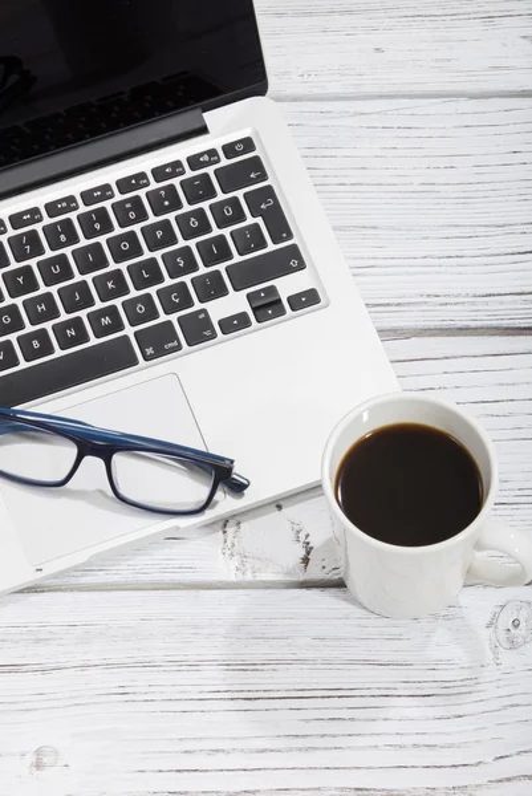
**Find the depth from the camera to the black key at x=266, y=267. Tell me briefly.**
854 millimetres or so.

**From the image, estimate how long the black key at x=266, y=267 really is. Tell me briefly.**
Somewhere around 40 millimetres.

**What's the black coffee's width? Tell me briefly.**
Probably around 69 millimetres.

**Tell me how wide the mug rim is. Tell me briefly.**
About 82 millimetres.

